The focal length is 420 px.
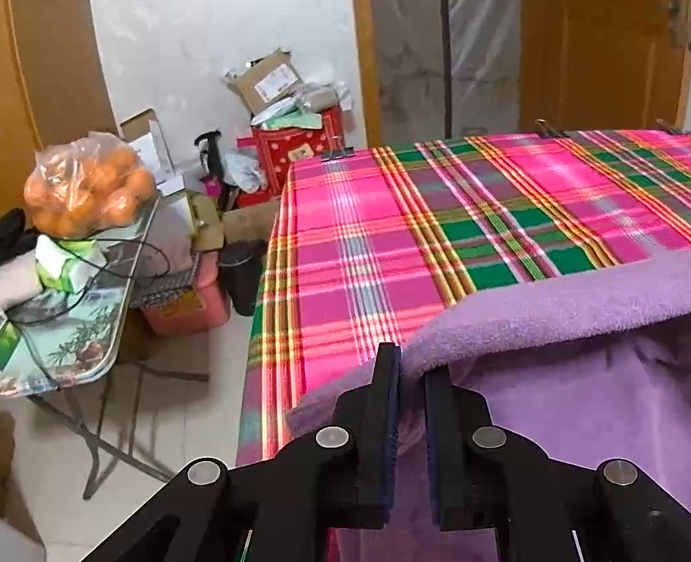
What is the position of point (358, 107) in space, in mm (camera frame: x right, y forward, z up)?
(35, 1480, 651)

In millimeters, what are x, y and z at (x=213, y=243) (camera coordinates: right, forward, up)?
(-448, 1356, 117)

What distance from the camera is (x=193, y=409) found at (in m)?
1.129

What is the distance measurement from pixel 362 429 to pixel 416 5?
1.881 metres

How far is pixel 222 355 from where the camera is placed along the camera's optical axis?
1.286 metres

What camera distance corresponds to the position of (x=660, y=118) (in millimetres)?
897

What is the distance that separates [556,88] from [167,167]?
5.171 feet

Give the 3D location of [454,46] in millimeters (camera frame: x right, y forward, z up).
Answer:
(467, 1639, 1069)

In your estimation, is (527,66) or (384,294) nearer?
(384,294)

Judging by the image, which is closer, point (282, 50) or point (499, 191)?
point (499, 191)

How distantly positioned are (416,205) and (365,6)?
1.186m

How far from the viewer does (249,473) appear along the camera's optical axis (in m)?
0.078

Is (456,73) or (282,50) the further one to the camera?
(456,73)

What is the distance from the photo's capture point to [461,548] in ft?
0.506

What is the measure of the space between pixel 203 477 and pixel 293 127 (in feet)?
4.106

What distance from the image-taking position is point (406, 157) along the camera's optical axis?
0.550 metres

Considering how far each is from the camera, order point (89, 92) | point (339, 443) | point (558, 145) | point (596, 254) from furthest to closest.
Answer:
point (89, 92) → point (558, 145) → point (596, 254) → point (339, 443)

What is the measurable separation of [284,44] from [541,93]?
1143 millimetres

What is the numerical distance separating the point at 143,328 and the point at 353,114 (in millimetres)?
1085

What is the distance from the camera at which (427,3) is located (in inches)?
58.89

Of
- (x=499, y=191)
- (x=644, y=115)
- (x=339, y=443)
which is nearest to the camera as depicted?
(x=339, y=443)

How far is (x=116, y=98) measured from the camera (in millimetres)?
1283

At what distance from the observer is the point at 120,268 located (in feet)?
2.242
